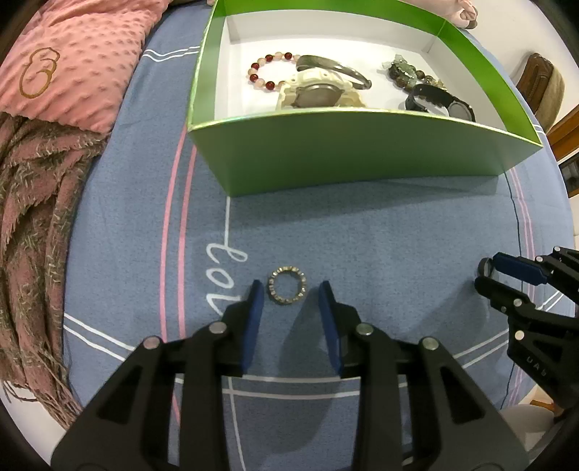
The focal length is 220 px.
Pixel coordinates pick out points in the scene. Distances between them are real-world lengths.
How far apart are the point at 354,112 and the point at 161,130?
0.155 metres

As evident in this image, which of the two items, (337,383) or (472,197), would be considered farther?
(472,197)

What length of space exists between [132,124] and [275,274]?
0.183m

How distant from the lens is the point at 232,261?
12.8cm

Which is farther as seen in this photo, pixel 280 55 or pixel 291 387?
pixel 280 55

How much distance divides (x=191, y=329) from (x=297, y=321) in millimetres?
65

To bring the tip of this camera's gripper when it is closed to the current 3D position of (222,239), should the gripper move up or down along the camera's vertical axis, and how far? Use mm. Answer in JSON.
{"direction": "up", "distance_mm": 30}

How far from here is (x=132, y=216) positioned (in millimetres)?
132

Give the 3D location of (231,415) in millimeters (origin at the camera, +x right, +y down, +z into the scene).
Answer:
(-38, 121, 105)

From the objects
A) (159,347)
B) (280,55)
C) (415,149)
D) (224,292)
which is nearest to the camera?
(159,347)

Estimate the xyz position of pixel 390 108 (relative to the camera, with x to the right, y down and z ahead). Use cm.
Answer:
(8.7, -10.5, 15.6)

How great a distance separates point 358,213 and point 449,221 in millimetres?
78

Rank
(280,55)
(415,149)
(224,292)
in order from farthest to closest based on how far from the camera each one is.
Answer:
(280,55) → (224,292) → (415,149)

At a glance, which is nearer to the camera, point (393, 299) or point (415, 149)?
point (415, 149)

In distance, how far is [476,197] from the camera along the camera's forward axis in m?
0.142

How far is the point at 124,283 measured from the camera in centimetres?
12.1

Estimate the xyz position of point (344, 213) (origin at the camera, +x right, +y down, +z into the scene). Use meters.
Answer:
(0.034, -0.011, 0.135)

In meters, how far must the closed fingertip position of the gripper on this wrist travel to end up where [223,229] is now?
0.053

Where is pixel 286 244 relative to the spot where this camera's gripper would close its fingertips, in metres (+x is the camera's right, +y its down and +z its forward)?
(-0.001, -0.027, 0.000)

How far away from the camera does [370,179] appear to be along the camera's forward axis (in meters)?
0.139

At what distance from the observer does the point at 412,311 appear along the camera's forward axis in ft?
0.402

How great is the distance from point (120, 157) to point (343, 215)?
184 millimetres

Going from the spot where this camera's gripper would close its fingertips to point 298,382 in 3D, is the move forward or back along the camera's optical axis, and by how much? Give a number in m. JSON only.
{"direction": "back", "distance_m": 0.018}

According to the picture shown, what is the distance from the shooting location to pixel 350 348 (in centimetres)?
6.9

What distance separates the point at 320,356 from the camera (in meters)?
0.116

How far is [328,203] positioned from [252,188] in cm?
4.8

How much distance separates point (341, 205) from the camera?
0.447 ft
